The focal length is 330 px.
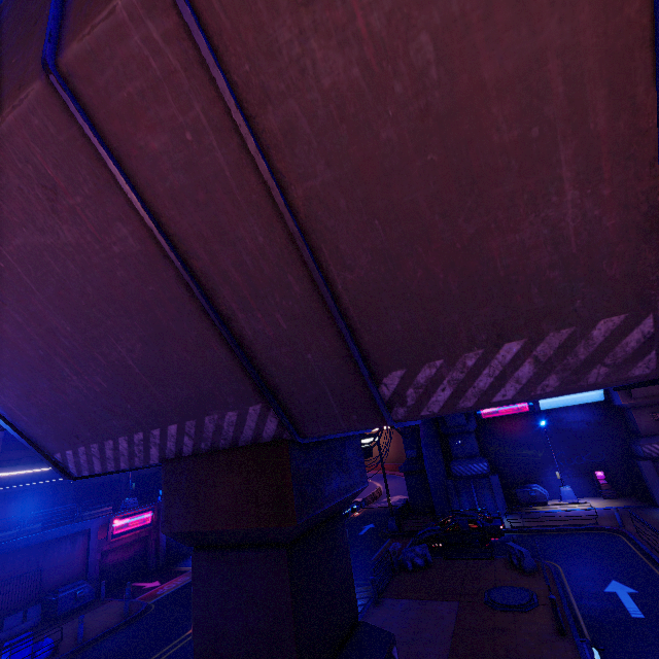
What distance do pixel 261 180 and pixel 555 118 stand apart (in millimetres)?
2401

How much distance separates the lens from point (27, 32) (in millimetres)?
3578

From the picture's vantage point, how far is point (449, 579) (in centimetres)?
1619

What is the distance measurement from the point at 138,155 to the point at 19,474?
31.6 meters

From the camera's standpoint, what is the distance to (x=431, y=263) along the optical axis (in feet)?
10.3

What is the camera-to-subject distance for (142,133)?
10.1ft

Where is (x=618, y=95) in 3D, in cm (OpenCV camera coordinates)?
(201, -163, 229)

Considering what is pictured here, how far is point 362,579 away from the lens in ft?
59.8

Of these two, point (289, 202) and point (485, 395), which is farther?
point (485, 395)

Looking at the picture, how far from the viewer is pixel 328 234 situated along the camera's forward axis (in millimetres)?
3209

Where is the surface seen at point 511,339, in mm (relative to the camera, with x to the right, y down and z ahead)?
(1863, 100, 3377)

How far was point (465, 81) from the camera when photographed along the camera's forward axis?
7.94ft

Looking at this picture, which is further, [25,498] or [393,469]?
[393,469]

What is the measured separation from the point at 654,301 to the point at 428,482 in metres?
28.5

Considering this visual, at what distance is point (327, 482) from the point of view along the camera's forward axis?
5621 millimetres

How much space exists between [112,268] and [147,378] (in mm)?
1720

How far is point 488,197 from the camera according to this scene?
2770 mm

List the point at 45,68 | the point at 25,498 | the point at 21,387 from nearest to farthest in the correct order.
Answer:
1. the point at 45,68
2. the point at 21,387
3. the point at 25,498

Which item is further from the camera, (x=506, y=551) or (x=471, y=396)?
(x=506, y=551)

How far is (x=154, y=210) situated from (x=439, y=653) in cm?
1542

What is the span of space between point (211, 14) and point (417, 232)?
7.69 feet

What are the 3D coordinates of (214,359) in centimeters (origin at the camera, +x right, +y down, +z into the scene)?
(-153, 41, 439)

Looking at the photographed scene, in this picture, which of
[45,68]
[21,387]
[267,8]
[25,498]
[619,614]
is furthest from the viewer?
[25,498]
